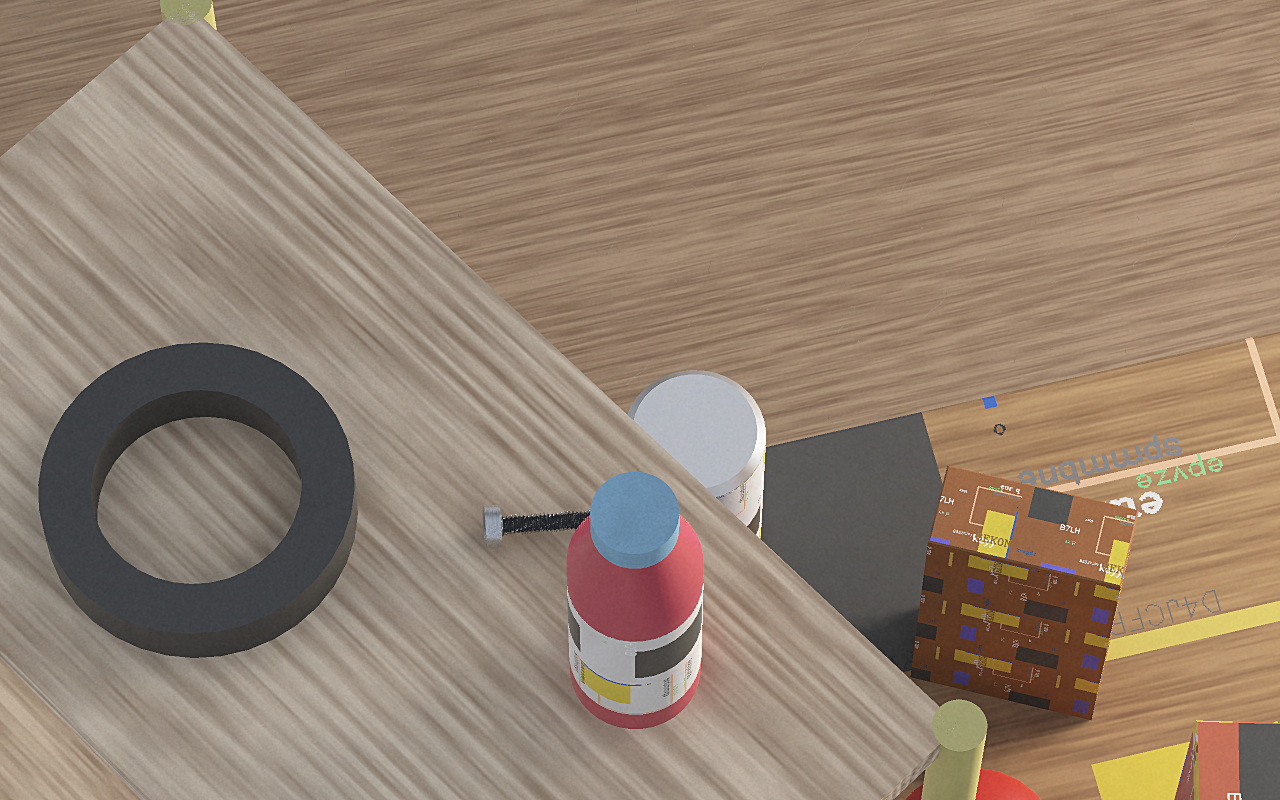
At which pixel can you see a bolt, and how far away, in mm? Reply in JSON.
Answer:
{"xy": [525, 523], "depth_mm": 1911}

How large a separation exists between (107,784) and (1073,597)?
467mm

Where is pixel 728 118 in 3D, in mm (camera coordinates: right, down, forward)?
(56, -179, 3360)

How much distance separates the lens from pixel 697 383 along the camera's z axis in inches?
96.49

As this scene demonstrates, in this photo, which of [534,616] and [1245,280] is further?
[1245,280]

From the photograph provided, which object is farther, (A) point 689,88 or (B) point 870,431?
(A) point 689,88

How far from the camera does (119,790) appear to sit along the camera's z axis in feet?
7.158

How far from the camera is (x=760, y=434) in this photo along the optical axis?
8.012 feet

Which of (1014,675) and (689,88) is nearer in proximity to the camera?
(1014,675)

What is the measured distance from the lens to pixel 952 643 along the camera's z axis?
2469 millimetres

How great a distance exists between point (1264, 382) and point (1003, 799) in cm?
28.9

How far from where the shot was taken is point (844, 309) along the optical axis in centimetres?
330.5

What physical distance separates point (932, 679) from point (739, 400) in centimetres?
17.7

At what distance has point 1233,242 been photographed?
332.4cm

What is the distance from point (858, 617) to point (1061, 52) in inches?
36.27

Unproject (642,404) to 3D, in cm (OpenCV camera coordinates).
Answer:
(0.1, 0.2, 244.6)

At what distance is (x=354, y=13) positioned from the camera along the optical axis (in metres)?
3.391

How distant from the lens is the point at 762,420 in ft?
8.027
